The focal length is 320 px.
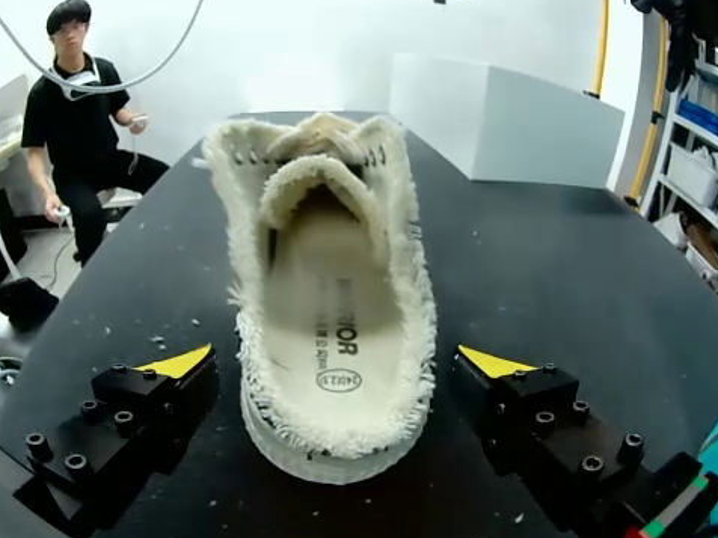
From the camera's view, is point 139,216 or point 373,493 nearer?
point 373,493

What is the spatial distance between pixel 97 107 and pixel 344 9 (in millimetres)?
1124

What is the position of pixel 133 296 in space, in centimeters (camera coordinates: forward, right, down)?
(17.0, -14.6, 2.1)

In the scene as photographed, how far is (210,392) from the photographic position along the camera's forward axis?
93mm

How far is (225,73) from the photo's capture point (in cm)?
116.5

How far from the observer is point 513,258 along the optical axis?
23.7 centimetres

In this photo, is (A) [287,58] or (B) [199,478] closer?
(B) [199,478]

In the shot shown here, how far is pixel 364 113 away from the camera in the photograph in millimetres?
630

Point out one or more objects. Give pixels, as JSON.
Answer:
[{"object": "printed insole", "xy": [334, 321]}, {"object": "shoe", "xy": [329, 262]}]

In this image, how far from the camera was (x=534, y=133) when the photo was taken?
12.94 inches

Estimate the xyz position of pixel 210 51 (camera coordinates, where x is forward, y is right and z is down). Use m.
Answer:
(1.082, -0.666, -0.977)

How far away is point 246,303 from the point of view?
11.0 centimetres

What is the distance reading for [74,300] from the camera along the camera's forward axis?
15.6 cm

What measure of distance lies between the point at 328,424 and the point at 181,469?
2.94 inches

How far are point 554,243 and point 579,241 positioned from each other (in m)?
0.040

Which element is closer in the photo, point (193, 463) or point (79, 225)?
point (193, 463)

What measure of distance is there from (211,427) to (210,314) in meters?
0.071

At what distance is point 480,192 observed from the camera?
33.3 centimetres
